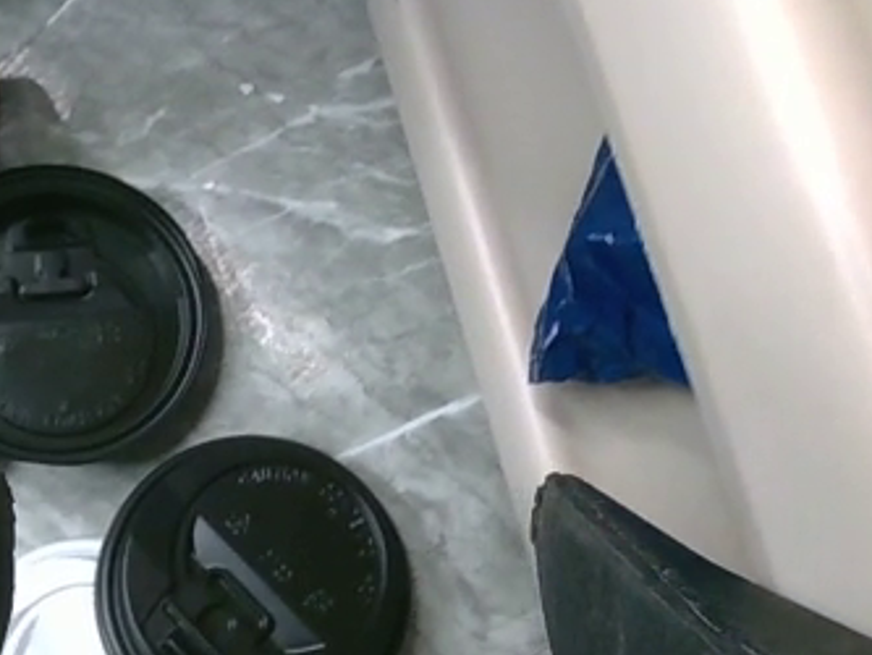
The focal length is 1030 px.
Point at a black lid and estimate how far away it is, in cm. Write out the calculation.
Pixel: (252, 561)
Endpoints: (98, 594), (409, 594)
Apparent span = 409 − 98 = 311 px
True span ≈ 8.6 cm
Depth = focal length × true span ÷ apparent span = 1030 × 8.6 ÷ 311 = 28.5 cm
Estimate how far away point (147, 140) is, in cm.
34.3
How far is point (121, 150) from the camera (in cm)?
34.3
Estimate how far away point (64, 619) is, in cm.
29.5
